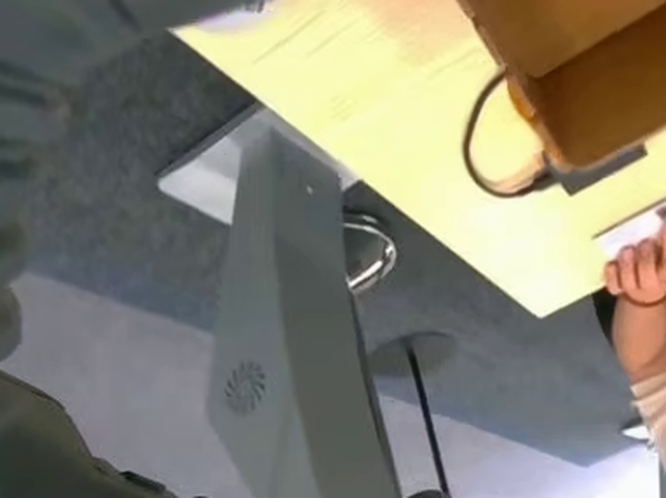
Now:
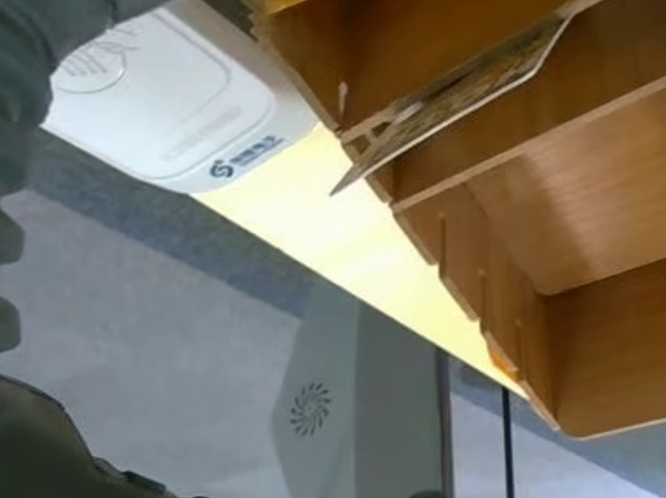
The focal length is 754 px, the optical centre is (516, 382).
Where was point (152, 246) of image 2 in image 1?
[37, 278]
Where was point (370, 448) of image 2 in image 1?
[315, 417]
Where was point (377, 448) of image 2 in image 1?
[321, 417]
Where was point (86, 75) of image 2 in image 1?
out of view
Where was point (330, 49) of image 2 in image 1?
out of view
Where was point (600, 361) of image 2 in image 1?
[593, 110]
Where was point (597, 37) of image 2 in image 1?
out of view
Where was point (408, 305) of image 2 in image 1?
[385, 172]
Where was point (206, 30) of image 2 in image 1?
out of view
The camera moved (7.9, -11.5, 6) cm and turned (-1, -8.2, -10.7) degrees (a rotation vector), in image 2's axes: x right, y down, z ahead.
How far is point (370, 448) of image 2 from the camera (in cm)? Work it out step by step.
In image 1: (315, 417)
Lens distortion: small
Corrected for the turn = (315, 417) rotated by (1, 8.2, 10.7) degrees = (425, 376)
Shift in y = 376 - 448 = -72 px
Pixels from centre = 376 - 382 = -6 px
Depth = (focal length * move down - pixels from centre * move ahead) / shift = (754 * (-11.5) - (-6) * 6) / (-72) = (-8671 - (-36)) / (-72) = -8635 / (-72) = 119.9 cm
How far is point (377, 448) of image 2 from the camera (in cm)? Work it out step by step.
In image 1: (321, 417)
Lens distortion: small
Corrected for the turn = (321, 417) rotated by (1, 8.2, 10.7) degrees = (430, 377)
Shift in y = 377 - 448 = -71 px
Pixels from centre = 377 - 382 = -5 px
Depth = (focal length * move down - pixels from centre * move ahead) / shift = (754 * (-11.5) - (-5) * 6) / (-71) = (-8671 - (-30)) / (-71) = -8641 / (-71) = 121.7 cm
